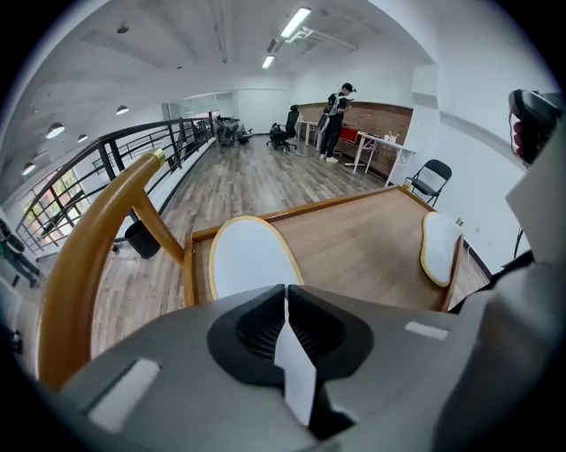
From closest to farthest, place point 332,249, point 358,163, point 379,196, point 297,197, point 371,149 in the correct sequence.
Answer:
point 332,249 → point 379,196 → point 297,197 → point 371,149 → point 358,163

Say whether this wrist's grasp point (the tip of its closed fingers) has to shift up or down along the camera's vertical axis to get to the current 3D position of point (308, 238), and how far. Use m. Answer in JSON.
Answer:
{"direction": "up", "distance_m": 0.026}

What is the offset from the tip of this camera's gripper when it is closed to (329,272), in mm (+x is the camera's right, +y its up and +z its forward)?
(51, -14, 55)

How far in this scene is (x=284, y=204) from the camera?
4.704 ft

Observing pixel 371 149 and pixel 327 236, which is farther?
pixel 371 149

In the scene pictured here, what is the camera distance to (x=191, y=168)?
2226mm

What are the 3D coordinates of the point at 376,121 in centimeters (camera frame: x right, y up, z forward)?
(183.1, 201.0, 196.4)

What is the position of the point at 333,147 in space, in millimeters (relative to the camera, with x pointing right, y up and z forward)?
(1078, 1620, 2602)

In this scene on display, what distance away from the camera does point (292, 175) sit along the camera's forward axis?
80.12 inches

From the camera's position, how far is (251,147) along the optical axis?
344.4 cm

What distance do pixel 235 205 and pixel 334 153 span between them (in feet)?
10.374

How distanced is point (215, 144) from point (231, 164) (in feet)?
9.116

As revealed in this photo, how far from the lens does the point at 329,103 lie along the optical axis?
2.010 meters

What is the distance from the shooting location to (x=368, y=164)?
2.268m

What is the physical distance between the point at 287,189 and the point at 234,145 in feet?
10.923

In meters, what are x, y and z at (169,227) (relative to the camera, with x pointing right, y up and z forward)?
(-1.162, -0.058, 1.098)

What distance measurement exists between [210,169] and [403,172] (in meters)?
3.367

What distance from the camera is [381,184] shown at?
2.053 metres

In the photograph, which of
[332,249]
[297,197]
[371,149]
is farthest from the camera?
[371,149]

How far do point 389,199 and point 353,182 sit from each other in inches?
76.95

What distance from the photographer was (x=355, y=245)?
196 mm

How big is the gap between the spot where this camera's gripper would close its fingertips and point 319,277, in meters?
0.066

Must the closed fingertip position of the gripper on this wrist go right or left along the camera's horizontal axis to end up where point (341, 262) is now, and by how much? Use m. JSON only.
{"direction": "right", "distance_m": 0.072}

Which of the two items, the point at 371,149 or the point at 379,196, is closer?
the point at 379,196

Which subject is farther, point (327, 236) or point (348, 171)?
point (348, 171)

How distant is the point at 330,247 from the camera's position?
193mm

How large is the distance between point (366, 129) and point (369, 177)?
3.836 ft
